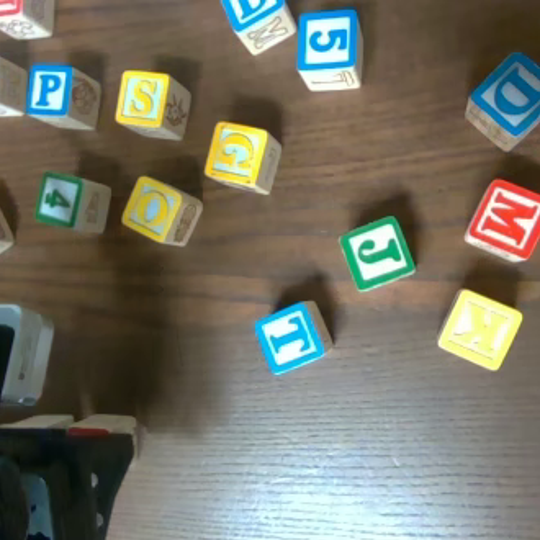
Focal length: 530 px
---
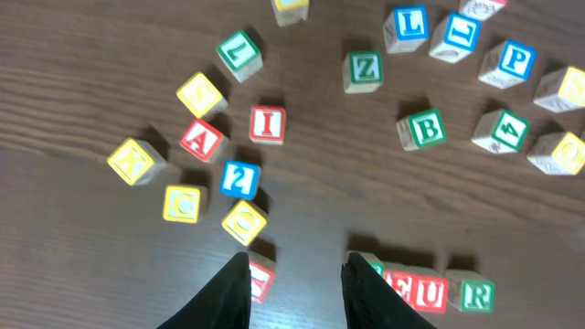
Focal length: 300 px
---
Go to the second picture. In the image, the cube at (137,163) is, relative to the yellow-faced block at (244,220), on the left.
